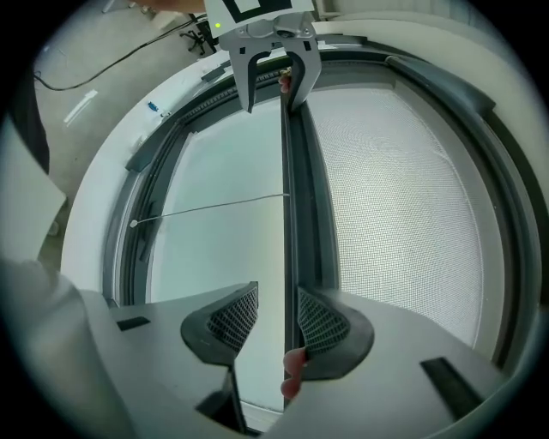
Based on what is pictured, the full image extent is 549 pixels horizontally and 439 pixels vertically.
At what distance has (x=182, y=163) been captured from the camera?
37.5 cm

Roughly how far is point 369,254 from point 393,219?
63 mm

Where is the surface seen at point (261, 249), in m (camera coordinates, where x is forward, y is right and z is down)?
(0.197, -0.025, 0.047)

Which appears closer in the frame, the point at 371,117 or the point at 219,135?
the point at 371,117

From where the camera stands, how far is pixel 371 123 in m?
0.202

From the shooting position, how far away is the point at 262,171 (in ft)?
0.795

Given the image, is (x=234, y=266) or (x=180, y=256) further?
(x=180, y=256)

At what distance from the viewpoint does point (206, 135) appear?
382mm

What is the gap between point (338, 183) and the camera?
0.190 metres

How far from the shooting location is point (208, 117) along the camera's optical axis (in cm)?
35.9

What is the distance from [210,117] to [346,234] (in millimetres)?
547

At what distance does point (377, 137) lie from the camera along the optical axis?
190 millimetres

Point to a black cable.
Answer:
[124, 57]

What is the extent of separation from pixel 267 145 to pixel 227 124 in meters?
0.224

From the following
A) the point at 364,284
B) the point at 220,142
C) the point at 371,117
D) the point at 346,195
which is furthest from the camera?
the point at 220,142

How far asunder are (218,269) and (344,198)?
0.784 feet

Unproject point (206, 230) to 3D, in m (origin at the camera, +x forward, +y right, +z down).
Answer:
(0.243, -0.144, 0.021)

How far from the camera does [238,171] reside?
0.868 feet
